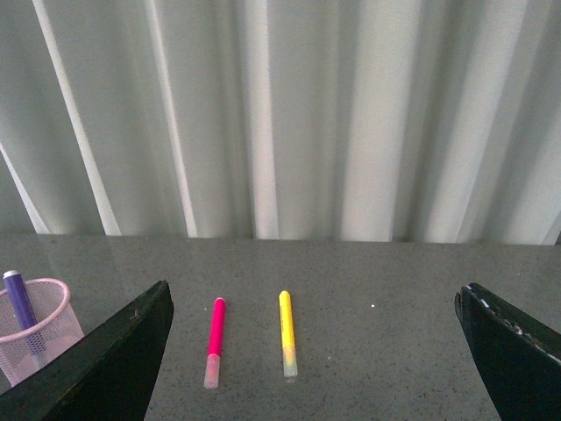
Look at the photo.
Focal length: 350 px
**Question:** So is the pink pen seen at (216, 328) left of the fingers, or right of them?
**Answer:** Left.

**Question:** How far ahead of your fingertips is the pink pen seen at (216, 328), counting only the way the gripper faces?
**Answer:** 240 mm.

